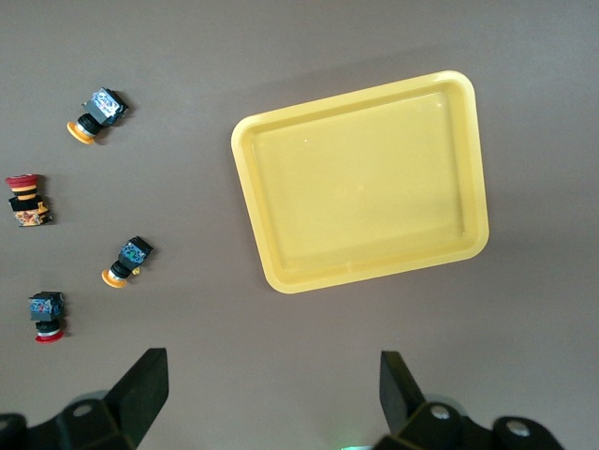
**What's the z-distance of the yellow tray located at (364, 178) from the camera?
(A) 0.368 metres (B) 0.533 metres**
(B)

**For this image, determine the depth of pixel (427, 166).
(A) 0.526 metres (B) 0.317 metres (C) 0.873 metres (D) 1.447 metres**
(A)

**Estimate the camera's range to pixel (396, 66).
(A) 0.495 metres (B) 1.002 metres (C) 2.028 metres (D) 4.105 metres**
(A)

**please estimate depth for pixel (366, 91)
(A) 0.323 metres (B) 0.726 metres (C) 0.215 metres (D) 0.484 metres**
(D)

